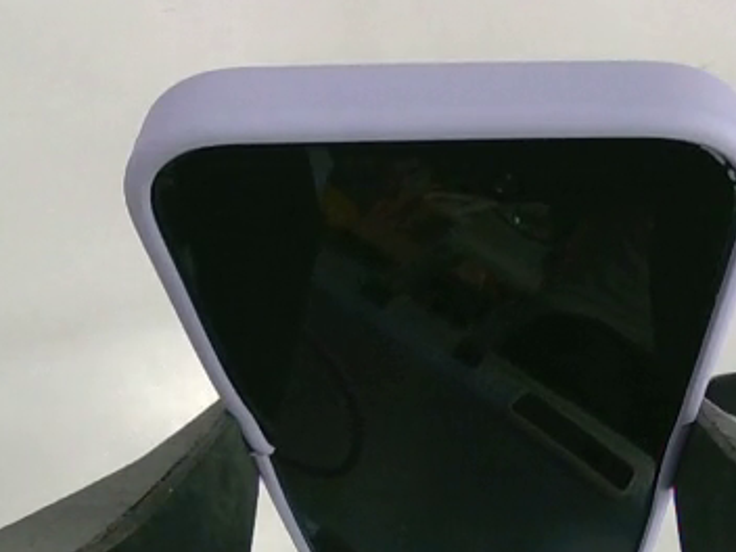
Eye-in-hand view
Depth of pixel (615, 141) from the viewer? 8.5cm
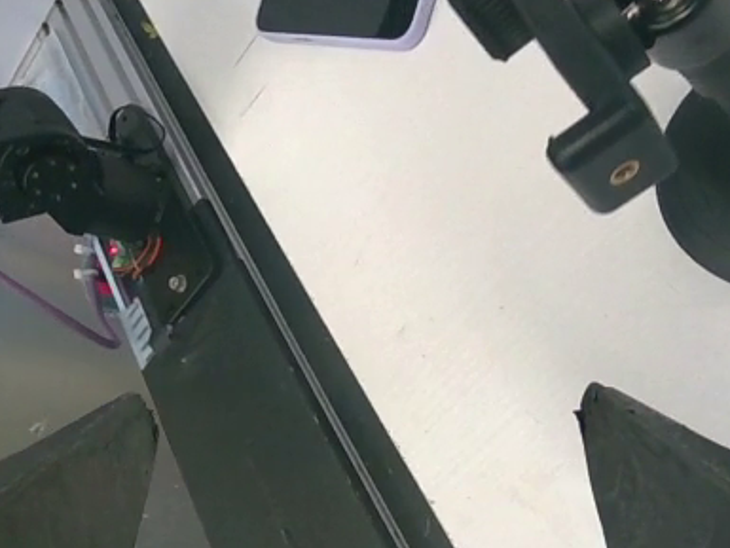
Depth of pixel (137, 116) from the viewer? 62.9cm
